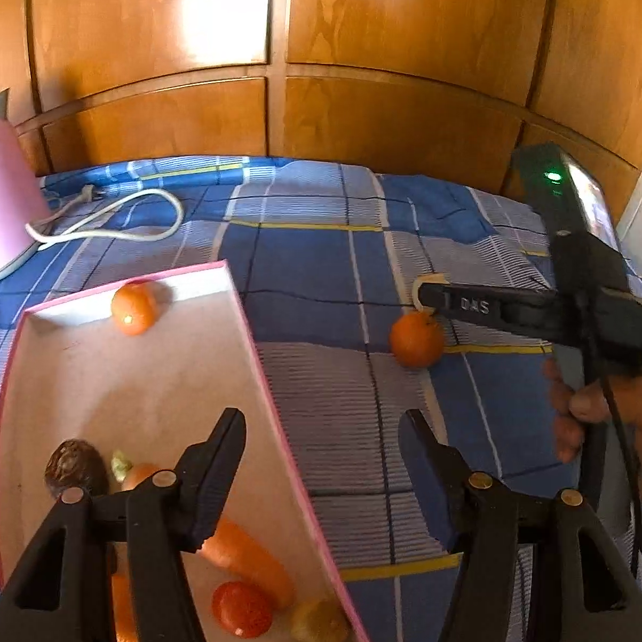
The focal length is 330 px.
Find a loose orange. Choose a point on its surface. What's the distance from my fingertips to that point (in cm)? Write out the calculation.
Where the fingertips would meet: pixel (319, 412), depth ~ 13.1 cm
Loose orange: pixel (415, 341), depth ~ 21.9 cm
Ahead = object depth - fingertip depth = 21.9 - 13.1 = 8.8 cm
Right of the fingertips ~ 6.6 cm
Down from the fingertips ~ -2.5 cm
Distance = sqrt(ahead**2 + right**2 + down**2) = sqrt(8.8**2 + 6.6**2 + (-2.5)**2) = 11.3 cm
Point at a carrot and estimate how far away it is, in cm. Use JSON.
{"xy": [244, 554], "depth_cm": 12.3}
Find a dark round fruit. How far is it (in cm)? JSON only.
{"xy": [73, 472], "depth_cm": 13.0}
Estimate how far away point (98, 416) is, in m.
0.177
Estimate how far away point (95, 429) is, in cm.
17.1
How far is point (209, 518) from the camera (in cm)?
7.1
